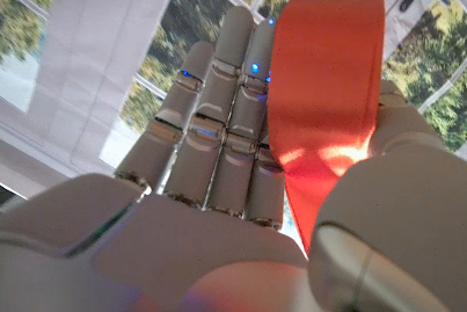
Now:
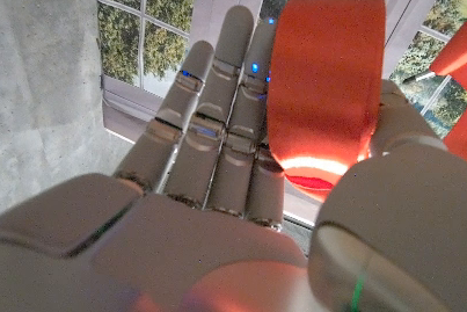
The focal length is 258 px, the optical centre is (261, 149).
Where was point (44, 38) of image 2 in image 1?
out of view
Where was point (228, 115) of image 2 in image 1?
moved
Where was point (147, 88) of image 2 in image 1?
out of view
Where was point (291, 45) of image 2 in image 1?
moved
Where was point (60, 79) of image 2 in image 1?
out of view
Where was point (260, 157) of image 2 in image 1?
moved
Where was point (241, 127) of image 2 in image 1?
moved
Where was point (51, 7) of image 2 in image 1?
out of view
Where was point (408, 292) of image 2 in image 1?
on the gripper
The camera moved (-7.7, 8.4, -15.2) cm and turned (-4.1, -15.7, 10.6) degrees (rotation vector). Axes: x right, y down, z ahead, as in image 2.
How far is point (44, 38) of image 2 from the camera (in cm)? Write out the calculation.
In image 1: out of view, so can't triangulate
Depth ≈ 63.8 cm
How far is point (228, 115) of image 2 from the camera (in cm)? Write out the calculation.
In image 1: it moved, so can't triangulate
Depth ≈ 11.6 cm
